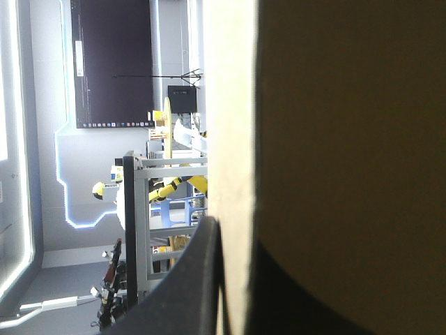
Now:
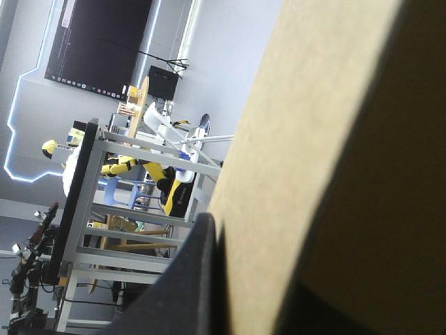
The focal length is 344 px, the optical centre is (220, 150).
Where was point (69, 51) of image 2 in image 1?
[91, 97]
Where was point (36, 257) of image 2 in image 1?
[114, 295]
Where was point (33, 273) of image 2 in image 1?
[115, 310]
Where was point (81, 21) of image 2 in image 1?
[93, 65]
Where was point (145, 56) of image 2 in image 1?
[160, 78]
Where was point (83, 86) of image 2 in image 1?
[113, 124]
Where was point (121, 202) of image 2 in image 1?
[178, 221]
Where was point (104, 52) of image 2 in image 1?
[122, 88]
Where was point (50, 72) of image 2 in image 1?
[80, 121]
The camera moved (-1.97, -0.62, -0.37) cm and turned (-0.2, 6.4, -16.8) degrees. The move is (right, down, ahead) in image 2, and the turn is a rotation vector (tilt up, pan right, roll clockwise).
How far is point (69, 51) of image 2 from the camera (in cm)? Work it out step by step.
Match in image 1: (91, 97)
Lens distortion: small
Without the rotation = (91, 97) rotated by (0.2, -6.4, 16.8) degrees = (68, 51)
Shift in x = 68 − 69 = -1 px, too small to triangulate
Depth ≈ 411.5 cm
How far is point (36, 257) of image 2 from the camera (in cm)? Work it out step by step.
Match in image 1: (114, 295)
Lens distortion: small
Without the rotation = (114, 295) rotated by (0.2, -6.4, 16.8) degrees = (31, 256)
Shift in x = 31 − 36 = -5 px, too small to triangulate
Depth ≈ 150.7 cm
